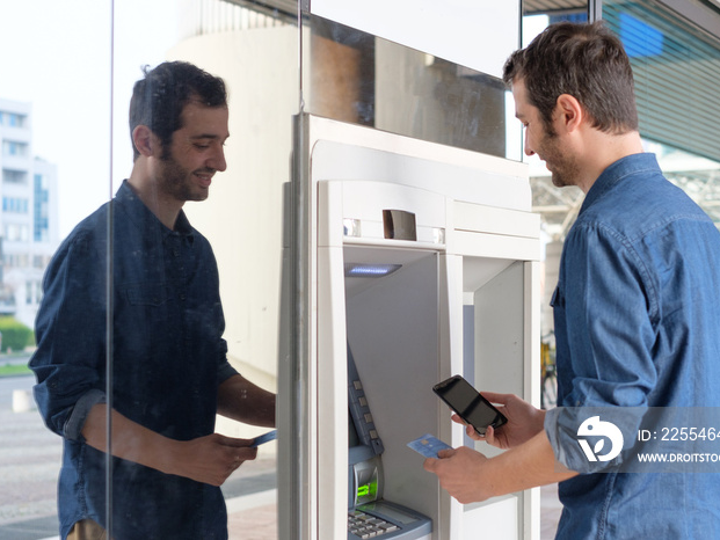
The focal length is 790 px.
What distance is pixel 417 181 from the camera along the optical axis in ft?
5.99

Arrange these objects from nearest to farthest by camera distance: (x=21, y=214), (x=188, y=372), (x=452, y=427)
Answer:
1. (x=21, y=214)
2. (x=188, y=372)
3. (x=452, y=427)

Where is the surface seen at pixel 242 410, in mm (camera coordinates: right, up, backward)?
(-224, -269, -1515)

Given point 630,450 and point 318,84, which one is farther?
point 318,84

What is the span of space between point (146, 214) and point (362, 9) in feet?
2.38

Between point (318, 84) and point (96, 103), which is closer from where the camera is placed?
point (96, 103)

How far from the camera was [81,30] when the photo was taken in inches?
49.8

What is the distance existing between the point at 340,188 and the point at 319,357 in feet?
1.13

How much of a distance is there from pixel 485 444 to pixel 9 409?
1.39 metres

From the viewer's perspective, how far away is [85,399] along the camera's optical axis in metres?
1.27

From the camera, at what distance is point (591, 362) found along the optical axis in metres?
1.34

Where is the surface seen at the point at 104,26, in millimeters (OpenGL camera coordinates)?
(-416, 398, -1295)

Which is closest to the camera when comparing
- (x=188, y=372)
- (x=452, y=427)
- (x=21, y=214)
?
(x=21, y=214)

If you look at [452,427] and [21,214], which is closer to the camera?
[21,214]

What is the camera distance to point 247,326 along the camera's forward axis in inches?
59.5

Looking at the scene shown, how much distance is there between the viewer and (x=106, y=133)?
1286mm

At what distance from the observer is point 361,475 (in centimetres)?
188

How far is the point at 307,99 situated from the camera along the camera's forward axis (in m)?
1.63

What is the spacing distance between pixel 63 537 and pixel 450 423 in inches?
35.2

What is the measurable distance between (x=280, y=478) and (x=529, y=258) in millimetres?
971

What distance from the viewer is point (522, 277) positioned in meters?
2.19

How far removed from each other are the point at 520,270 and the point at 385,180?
0.63 metres

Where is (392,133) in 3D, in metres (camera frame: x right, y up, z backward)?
(0.07, 0.31, -1.80)
